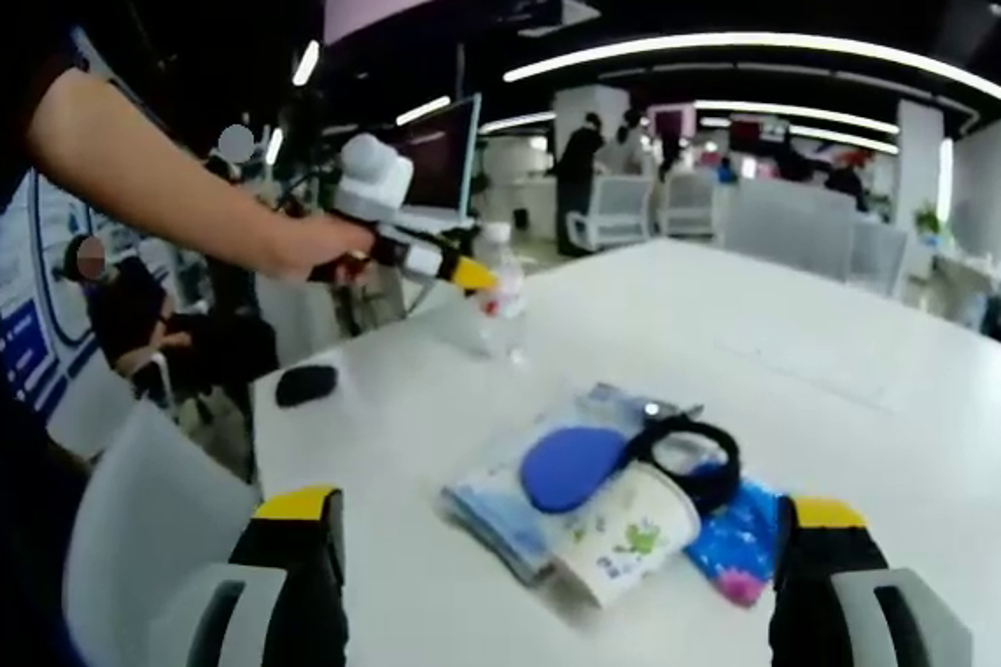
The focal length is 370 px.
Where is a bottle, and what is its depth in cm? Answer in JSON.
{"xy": [499, 301], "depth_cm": 45.3}
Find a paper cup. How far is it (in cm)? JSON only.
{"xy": [639, 520], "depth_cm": 19.6}
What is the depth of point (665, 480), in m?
0.211
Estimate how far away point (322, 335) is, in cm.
153.3
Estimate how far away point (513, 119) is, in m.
4.950
